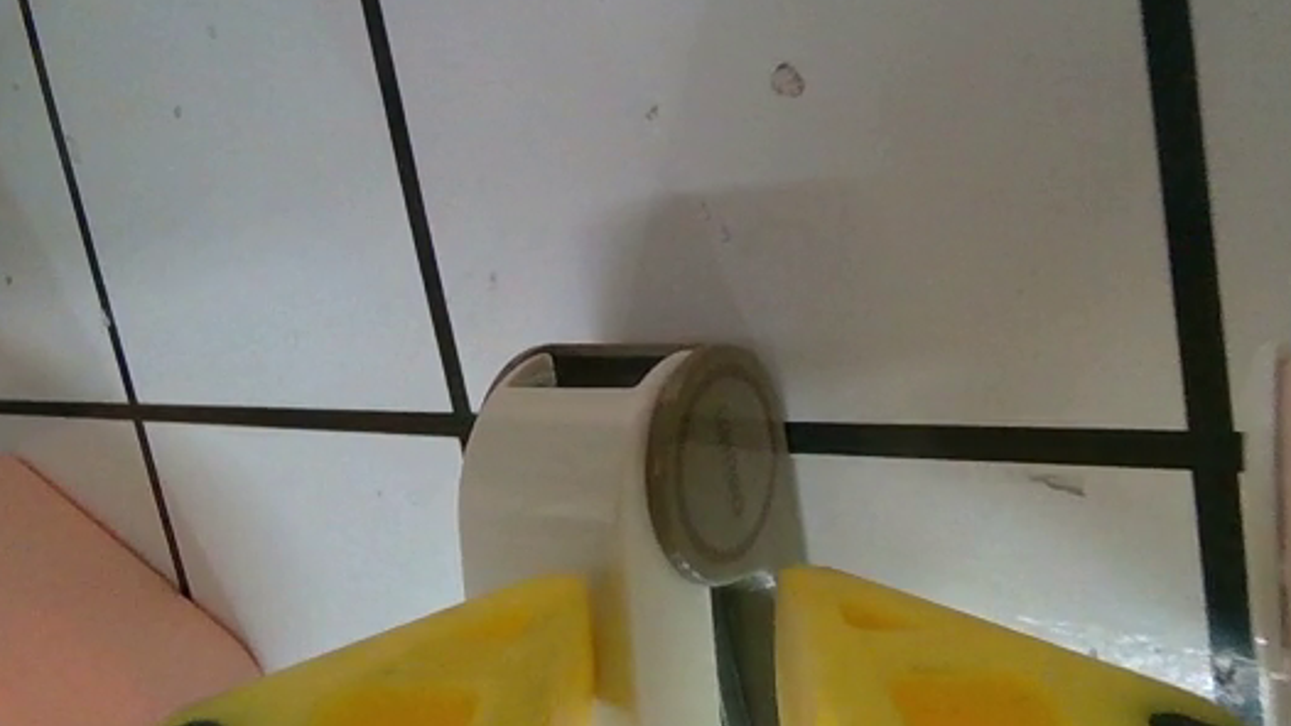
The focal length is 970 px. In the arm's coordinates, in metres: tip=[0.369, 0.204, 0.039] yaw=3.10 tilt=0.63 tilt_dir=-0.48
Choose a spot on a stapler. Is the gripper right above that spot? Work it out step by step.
Stapler: pixel (629, 491)
Going straight down, the gripper lands at: (686, 618)
Offset right in the image ≈ -0.005 m
Offset up in the image ≈ 0.012 m
Image right, in the arm's axes = (cos(yaw), sin(yaw)) = (cos(3.10), sin(3.10)) = (-0.999, 0.042)
Image up, in the arm's axes = (-sin(yaw), cos(yaw)) = (-0.042, -0.999)
Move = offset right × image right + offset up × image up = -0.005 × (-0.999, 0.042) + 0.012 × (-0.042, -0.999) = (0.004, -0.012) m
New position = tip + move = (0.369, 0.204) + (0.004, -0.012) = (0.373, 0.192) m
Length of the move = √(0.004² + (-0.012)²) = 0.013 m
Lined up (within 0.02 m)? 0.013 < 0.02, so yes
